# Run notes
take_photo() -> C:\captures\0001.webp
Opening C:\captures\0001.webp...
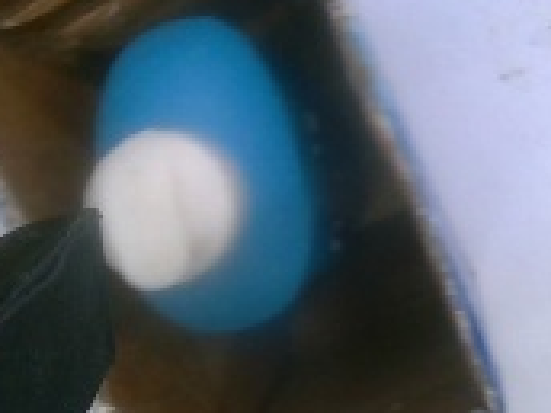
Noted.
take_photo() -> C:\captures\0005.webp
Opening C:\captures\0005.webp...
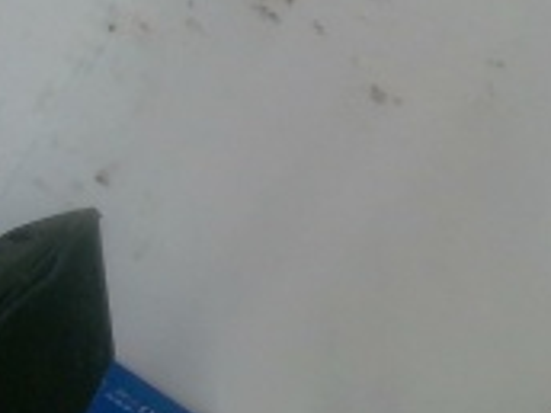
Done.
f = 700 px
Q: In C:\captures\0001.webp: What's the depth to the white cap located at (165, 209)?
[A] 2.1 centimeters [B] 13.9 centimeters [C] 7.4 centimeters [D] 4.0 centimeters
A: [B]
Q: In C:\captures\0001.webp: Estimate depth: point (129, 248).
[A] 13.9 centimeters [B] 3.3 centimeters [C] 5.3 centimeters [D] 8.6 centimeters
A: [A]
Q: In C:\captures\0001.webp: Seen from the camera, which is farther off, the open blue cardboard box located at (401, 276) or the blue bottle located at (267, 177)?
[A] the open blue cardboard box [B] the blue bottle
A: [A]
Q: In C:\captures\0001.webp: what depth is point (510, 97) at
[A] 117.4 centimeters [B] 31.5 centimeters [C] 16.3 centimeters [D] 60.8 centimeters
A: [B]
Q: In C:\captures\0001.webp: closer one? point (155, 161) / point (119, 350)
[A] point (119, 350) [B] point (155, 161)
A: [B]
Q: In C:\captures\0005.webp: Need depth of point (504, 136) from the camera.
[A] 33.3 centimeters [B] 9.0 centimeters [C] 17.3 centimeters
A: [A]
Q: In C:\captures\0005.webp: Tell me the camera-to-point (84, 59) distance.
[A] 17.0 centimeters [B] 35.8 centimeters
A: [B]
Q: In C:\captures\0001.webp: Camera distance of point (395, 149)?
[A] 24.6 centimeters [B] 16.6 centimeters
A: [B]
